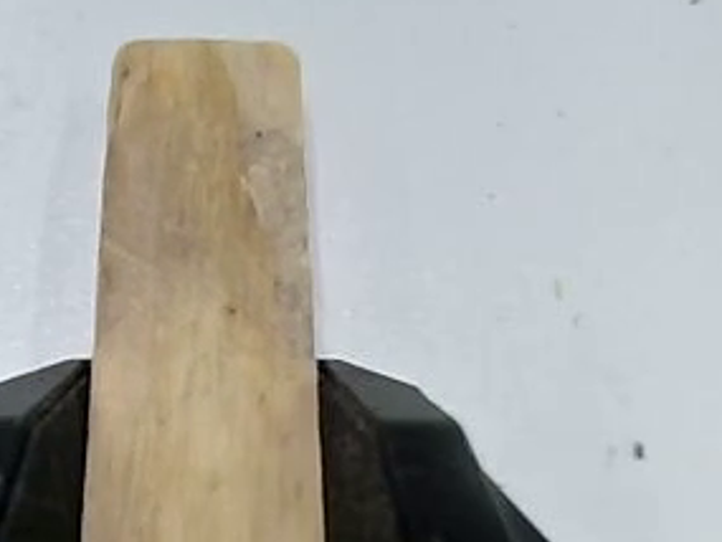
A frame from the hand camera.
Distance of the short crossbar at pixel x=203, y=239 from the lens? No need to be exact. Don't use digits. four inches
Please tell me the depth of the surface at x=150, y=216 as seen from the camera. No need to be exact. Don't use digits. four inches
What distance is the surface at x=257, y=292 from the camera at? No need to be exact. Don't use digits. four inches
Estimate depth: the surface at x=249, y=403. No need to be exact. Don't use digits. four inches
Find which of the surface at x=561, y=92 and the surface at x=214, y=327 lies farther from the camera. the surface at x=561, y=92
